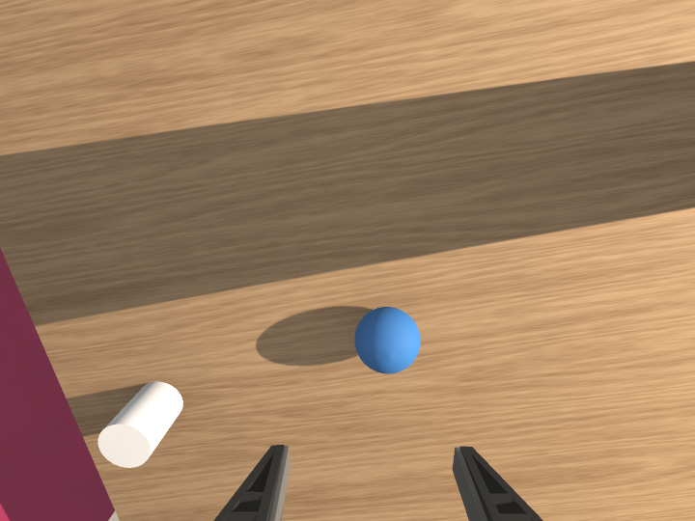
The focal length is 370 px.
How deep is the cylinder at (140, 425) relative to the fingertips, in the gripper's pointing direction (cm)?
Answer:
It's 10.1 centimeters.
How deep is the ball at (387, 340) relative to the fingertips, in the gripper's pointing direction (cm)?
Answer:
It's 9.8 centimeters.
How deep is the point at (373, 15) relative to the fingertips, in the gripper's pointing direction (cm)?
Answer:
It's 14.3 centimeters.
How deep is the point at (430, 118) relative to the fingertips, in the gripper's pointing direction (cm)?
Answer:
It's 14.1 centimeters.
